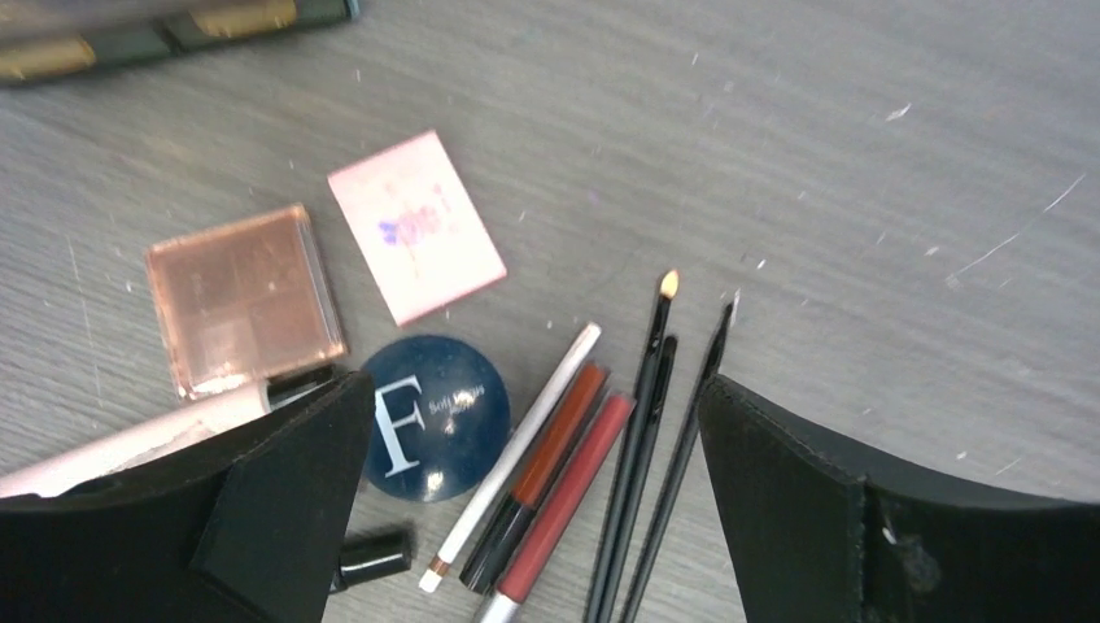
1. If a robot asked for the item further right, in the camera's view, chose wrongly, which did it take, the black tube at x=370, y=556 or the pinkish tube at x=130, y=444?
the pinkish tube
2. Suppose the robot spins its wrist half a turn around the camera's viewing axis. Would the black tube at x=370, y=556 then appear left or right of the pinkish tube at x=130, y=444?
left
3. If you had to point to where the coppery pink compact at x=243, y=299 isn't, would you point left or right of centre?
right
4. Measuring horizontal pixel position from the image's left edge, is the pale pink square compact at x=415, y=222 farther from that edge than the coppery pink compact at x=243, y=299?
yes
5. For a loop over y counting up from 0 in top-left-origin pixel coordinates, which is reached first, the pale pink square compact at x=415, y=222 or the black tube at x=370, y=556?
the pale pink square compact
6. Which of the black tube at x=370, y=556 or the coppery pink compact at x=243, y=299 would a wiper moving downward from the image's top border reach sooner?
the coppery pink compact
